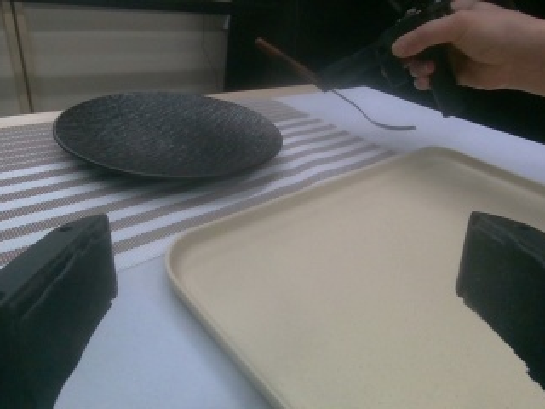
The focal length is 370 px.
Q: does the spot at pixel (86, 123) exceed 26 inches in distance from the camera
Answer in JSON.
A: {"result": false}
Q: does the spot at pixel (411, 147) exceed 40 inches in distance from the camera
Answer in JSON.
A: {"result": false}
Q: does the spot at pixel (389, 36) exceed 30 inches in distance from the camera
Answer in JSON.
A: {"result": false}
